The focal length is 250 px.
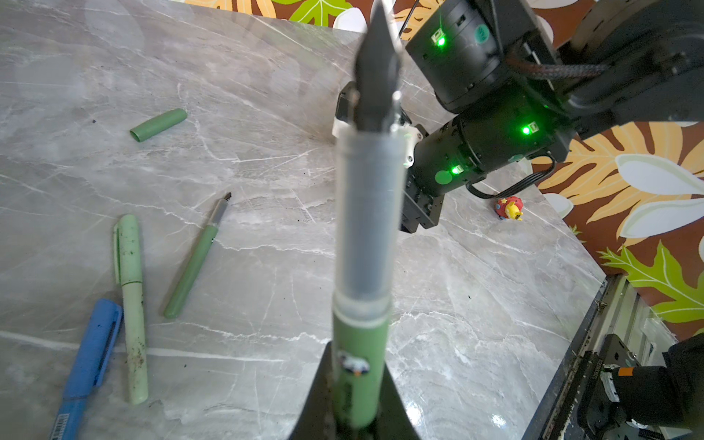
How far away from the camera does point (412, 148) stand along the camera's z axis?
0.816 ft

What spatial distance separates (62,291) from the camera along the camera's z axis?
0.18 metres

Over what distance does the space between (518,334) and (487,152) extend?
10.93 inches

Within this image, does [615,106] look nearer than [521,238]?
Yes

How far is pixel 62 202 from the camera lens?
8.25 inches

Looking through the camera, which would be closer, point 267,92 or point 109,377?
point 109,377

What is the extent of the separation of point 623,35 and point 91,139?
1.359 feet

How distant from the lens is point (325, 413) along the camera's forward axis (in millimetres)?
64

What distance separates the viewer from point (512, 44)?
15.5 cm

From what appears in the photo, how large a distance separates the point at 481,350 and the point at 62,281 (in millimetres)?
417

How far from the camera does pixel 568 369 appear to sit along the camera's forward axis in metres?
0.35

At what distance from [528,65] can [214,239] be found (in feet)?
0.93

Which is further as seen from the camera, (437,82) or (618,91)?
(437,82)

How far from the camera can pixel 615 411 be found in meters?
0.33

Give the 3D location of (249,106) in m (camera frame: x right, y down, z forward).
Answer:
(-0.140, -0.144, 0.343)

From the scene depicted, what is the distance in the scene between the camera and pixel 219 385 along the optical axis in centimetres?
19.5

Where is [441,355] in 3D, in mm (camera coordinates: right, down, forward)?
(104, 148, 284)
